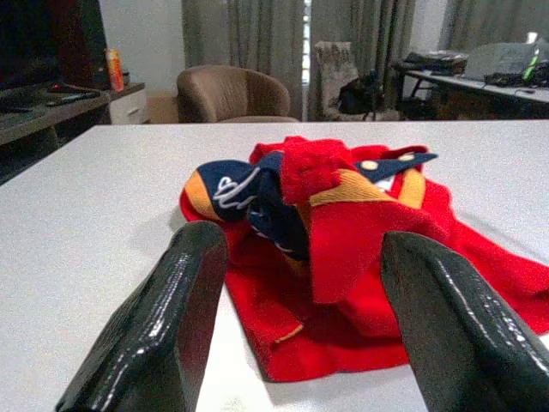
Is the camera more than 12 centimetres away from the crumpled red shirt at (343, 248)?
Yes.
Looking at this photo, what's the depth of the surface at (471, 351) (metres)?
0.061 metres.
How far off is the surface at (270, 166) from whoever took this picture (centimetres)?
24.8 centimetres.
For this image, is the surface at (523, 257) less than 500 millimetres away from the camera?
Yes.
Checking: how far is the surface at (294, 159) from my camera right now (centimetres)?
22.3 centimetres.
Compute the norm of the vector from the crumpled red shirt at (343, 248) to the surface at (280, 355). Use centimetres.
8.4 centimetres.
